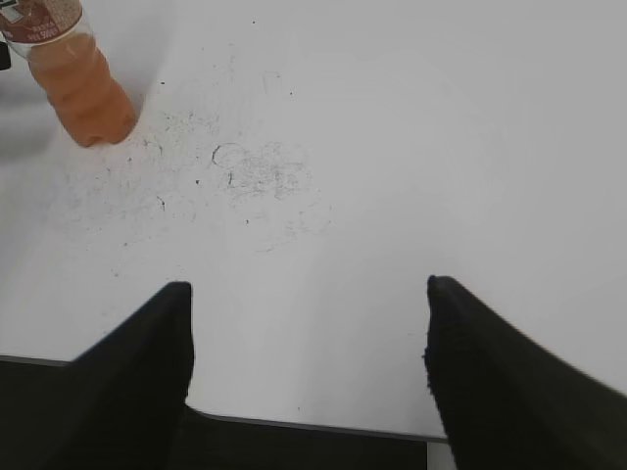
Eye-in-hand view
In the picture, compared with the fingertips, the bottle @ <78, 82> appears higher.
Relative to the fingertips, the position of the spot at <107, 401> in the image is lower.
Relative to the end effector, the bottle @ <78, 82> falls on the left.
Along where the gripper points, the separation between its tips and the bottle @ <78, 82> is 0.29 metres.
